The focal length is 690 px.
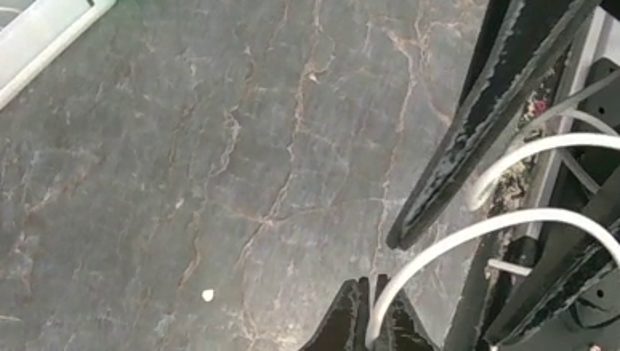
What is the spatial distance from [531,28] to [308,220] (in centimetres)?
32.8

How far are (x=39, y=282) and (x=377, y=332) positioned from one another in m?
0.307

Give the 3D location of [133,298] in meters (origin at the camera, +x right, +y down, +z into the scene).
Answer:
(-0.095, 0.068, 0.387)

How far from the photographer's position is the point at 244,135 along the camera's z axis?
43.5 centimetres

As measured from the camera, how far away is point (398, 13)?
0.499m

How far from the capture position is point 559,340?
461 mm

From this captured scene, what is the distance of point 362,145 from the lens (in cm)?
46.0

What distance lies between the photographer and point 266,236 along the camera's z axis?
1.381 ft

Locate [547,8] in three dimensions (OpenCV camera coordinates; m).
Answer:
(0.038, -0.027, 0.108)

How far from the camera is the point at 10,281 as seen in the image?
0.371 meters

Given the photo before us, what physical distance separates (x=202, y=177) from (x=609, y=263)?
319mm

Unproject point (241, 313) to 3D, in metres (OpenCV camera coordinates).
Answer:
(-0.039, 0.080, 0.403)

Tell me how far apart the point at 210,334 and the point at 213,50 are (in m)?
0.175

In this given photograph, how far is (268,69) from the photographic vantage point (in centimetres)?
45.3

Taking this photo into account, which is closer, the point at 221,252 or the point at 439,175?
the point at 439,175

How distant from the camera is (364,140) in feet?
1.513

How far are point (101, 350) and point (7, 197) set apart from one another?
0.095 m

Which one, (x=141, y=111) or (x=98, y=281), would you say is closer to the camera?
(x=98, y=281)

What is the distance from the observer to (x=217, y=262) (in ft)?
1.336

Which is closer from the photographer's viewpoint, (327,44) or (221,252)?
(221,252)

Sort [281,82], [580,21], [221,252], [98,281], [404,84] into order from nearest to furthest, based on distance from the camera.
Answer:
[580,21] → [98,281] → [221,252] → [281,82] → [404,84]

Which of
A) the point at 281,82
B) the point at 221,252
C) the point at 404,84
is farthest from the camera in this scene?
the point at 404,84

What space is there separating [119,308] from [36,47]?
143 millimetres
